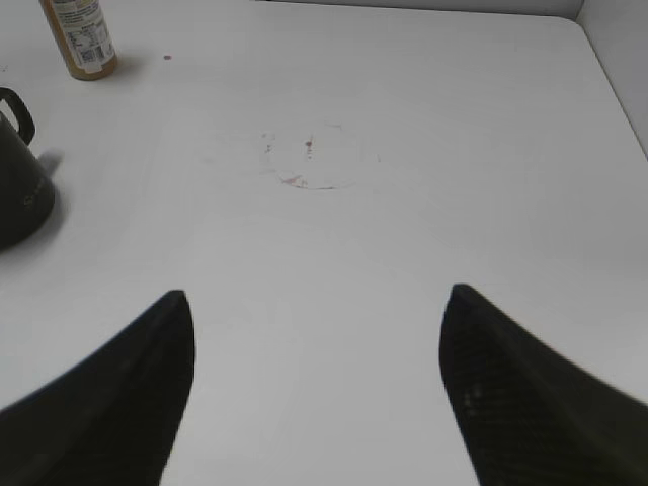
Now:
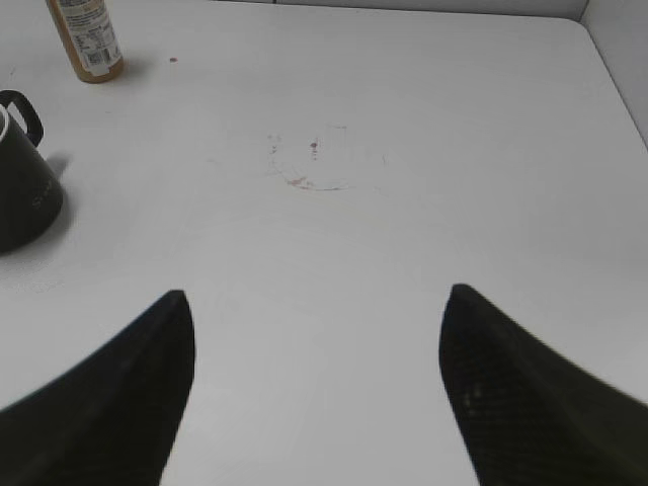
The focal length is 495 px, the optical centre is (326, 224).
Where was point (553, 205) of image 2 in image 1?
[548, 204]
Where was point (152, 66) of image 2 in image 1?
[146, 63]
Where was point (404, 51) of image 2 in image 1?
[400, 49]
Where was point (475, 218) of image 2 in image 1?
[470, 217]
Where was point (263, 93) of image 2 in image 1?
[258, 92]
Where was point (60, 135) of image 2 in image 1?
[52, 132]
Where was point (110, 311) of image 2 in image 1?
[102, 311]
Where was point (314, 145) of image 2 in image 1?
[309, 143]
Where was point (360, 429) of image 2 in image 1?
[354, 430]
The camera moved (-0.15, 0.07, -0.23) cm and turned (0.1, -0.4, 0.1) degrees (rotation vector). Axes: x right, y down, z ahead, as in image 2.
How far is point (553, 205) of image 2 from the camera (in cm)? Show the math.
Same point in image 1: (548, 204)
Lens distortion: small
Corrected for the turn = (548, 204) rotated by (-0.1, 0.4, -0.1) degrees = (552, 204)
Shift in x = 552 - 553 = -1 px, too small to triangulate
Estimated depth: about 42.7 cm
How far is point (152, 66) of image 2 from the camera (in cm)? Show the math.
Same point in image 1: (146, 63)
Lens distortion: small
Corrected for the turn = (146, 63) rotated by (-0.1, 0.4, -0.1) degrees = (150, 65)
Shift in x = 150 - 152 = -2 px, too small to triangulate
Estimated depth: about 54.7 cm
